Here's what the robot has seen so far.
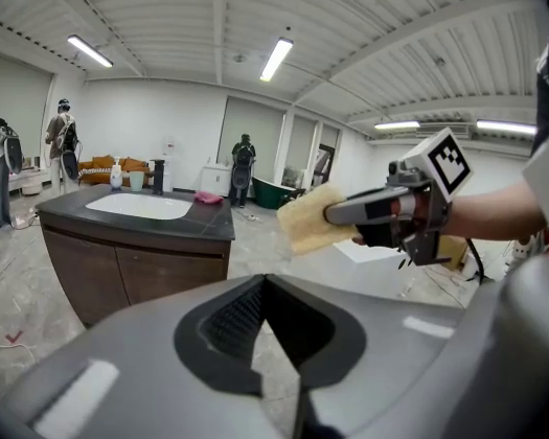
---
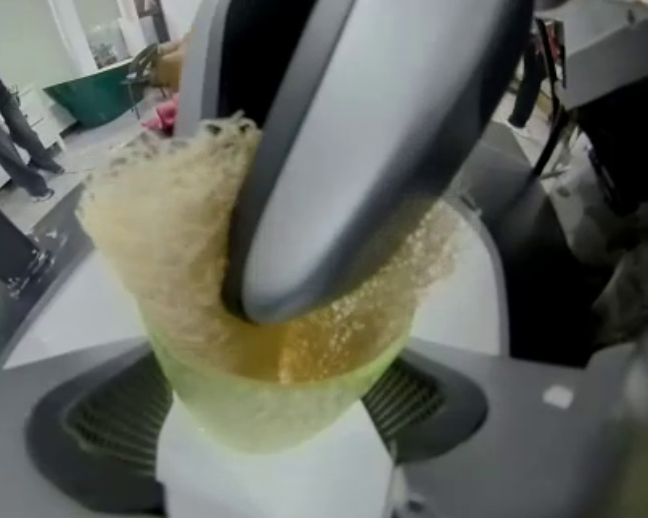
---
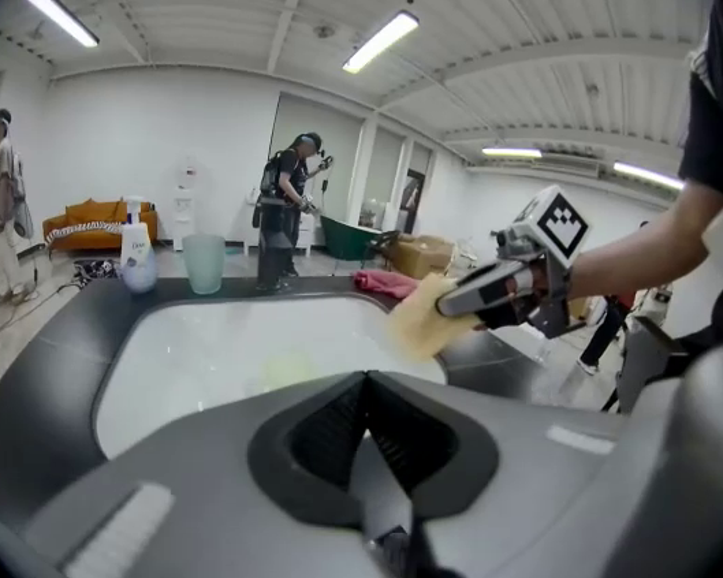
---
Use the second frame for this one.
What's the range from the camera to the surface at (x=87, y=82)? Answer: Estimated at 4.1 ft.
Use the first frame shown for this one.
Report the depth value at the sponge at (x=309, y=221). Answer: 0.7 ft or so.
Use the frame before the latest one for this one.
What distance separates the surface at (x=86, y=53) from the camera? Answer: Close to 4.5 ft.
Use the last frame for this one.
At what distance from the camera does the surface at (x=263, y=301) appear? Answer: The depth is 1.2 ft.
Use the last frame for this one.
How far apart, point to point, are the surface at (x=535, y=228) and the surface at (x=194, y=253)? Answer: roughly 1.6 ft
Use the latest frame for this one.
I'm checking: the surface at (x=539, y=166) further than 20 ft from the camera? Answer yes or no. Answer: No
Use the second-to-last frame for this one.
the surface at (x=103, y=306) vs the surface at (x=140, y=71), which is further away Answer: The surface at (x=140, y=71) sits farther back.
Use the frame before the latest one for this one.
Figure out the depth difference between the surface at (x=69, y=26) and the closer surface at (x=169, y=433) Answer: Just about 2.9 ft.
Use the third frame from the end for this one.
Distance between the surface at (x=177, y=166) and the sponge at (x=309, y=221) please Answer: Best guess: 13.4 ft.
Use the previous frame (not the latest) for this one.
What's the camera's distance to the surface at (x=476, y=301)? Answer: The camera is 0.5 ft from the surface at (x=476, y=301).
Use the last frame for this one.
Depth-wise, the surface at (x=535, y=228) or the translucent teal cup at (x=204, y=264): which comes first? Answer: It's the surface at (x=535, y=228).
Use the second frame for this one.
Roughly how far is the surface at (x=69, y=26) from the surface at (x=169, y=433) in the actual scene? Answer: About 13.1 ft, straight-line.
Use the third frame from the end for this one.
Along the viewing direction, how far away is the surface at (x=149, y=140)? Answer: About 9.1 ft.
